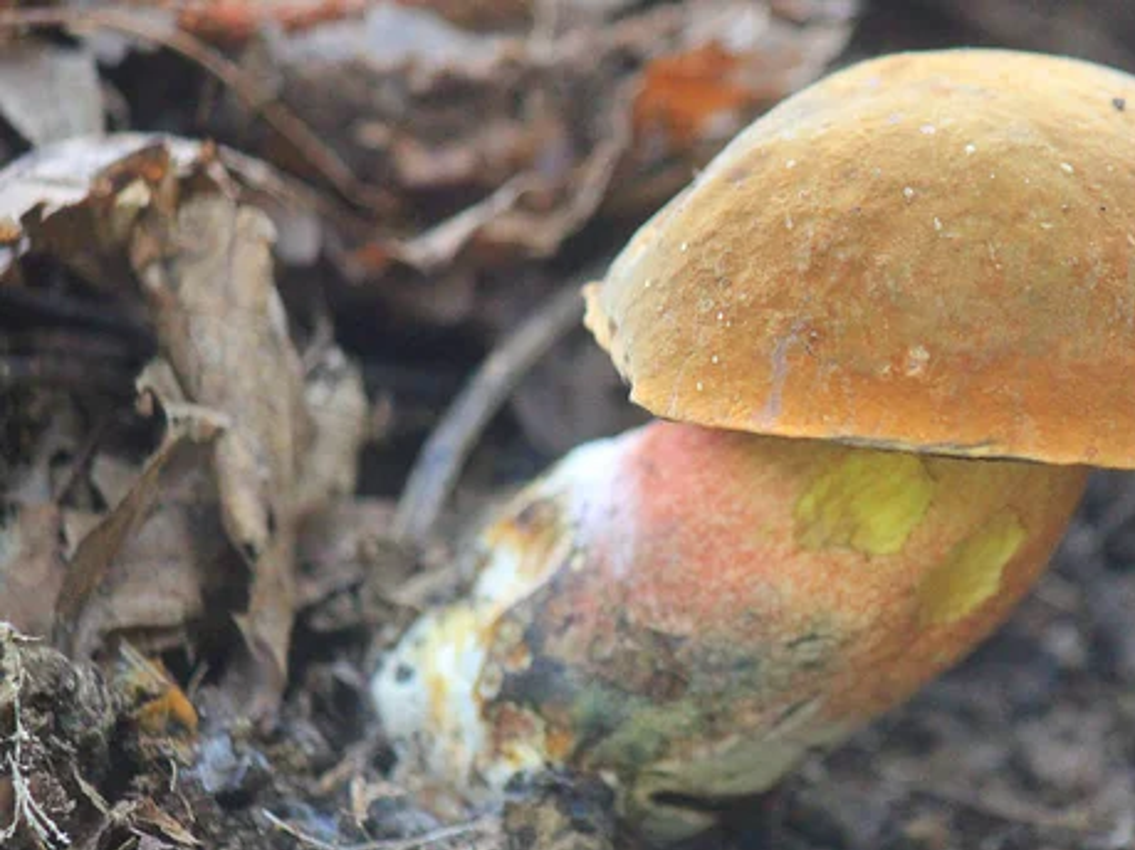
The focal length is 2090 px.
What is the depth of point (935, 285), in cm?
19.8
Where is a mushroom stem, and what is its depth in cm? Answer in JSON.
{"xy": [715, 611], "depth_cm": 22.6}
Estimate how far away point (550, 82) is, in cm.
32.9
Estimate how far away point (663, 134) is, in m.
0.316
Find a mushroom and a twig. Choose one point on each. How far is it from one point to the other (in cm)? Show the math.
Mushroom: pixel (879, 421), depth ≈ 19.5 cm
Twig: pixel (480, 408), depth ≈ 28.7 cm
Difference across the image ≈ 4.9 cm
Depth difference = 28.7 - 19.5 = 9.2 cm
Straight-line distance = √(difference across the image² + depth difference²) = √(4.9² + 9.2²) = 10.4 cm
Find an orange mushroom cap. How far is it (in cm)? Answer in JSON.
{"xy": [997, 280], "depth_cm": 19.7}
